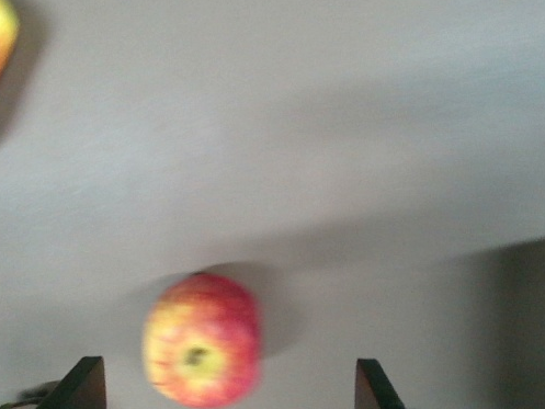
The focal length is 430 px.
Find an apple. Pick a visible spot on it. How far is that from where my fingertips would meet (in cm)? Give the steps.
Where the fingertips would meet: at (230, 381), depth: about 16.4 cm
Apple: at (201, 330), depth: about 22.5 cm
Ahead = object depth - fingertip depth = 22.5 - 16.4 = 6.1 cm
Right of the fingertips: about -1.9 cm
Down from the fingertips: about -0.4 cm
Total distance = sqrt(ahead^2 + right^2 + down^2) = sqrt(6.1^2 + (-1.9)^2 + (-0.4)^2) = 6.4 cm
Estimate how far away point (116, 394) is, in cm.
30.2
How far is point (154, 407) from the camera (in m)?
0.30
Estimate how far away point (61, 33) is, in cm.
25.6
